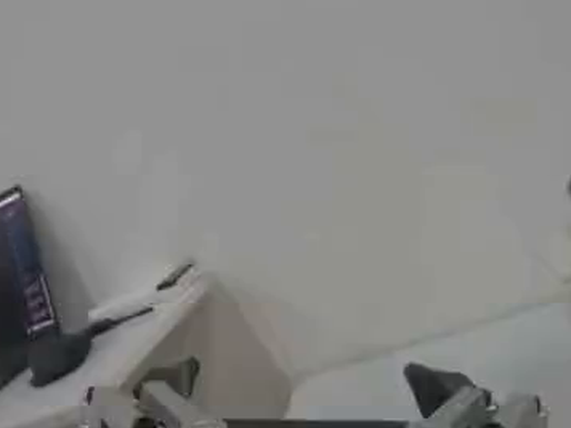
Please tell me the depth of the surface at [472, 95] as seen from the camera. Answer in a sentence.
The depth at the surface at [472, 95] is 68.7 cm.
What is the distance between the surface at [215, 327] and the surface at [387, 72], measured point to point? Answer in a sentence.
The surface at [387, 72] lies at a distance from the surface at [215, 327] of about 46.0 cm.
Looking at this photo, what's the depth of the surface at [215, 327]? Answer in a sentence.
Along the camera's viewing axis, the surface at [215, 327] is 83.7 cm out.
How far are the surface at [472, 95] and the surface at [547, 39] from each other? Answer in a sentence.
Taking depth into account, the surface at [472, 95] and the surface at [547, 39] are 10.5 cm apart.
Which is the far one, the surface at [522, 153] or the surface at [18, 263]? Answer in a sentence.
Of the surface at [522, 153] and the surface at [18, 263], the more distant from the viewpoint is the surface at [18, 263].
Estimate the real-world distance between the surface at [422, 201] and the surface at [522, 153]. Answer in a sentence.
From the surface at [422, 201] to the surface at [522, 153] it is 13.9 cm.
